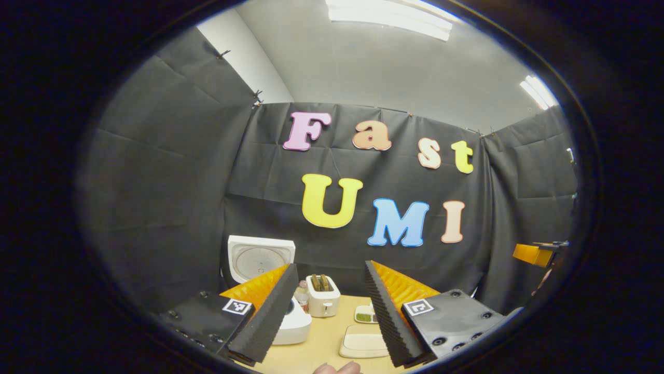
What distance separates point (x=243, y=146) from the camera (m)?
1.124 m

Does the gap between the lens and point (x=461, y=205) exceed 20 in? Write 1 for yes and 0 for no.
1

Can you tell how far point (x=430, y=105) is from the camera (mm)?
2116 mm

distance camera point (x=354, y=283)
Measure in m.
0.915 m

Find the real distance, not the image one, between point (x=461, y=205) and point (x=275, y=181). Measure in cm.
127.0 cm

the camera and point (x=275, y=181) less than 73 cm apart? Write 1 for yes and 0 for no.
0

